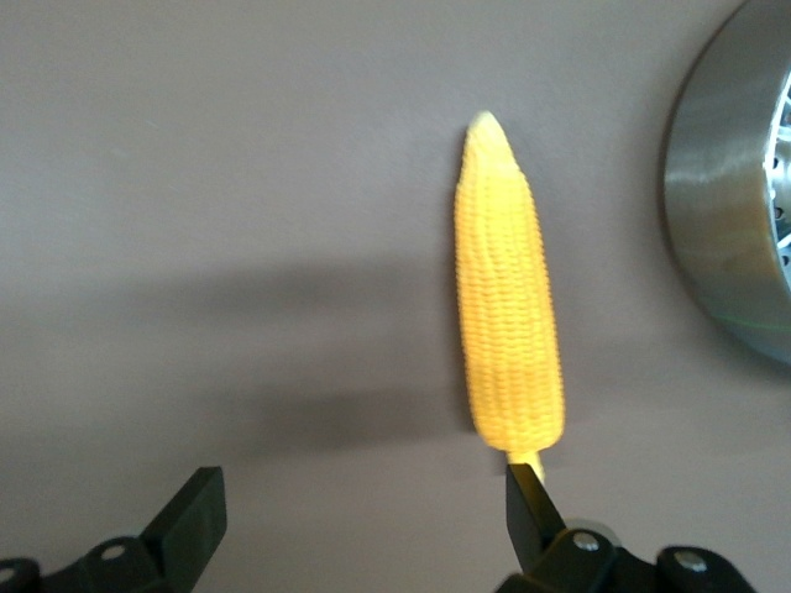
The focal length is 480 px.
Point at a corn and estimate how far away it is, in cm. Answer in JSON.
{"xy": [509, 339], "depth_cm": 24.6}
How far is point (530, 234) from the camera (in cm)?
24.5
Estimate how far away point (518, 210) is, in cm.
24.2
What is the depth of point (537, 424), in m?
0.254
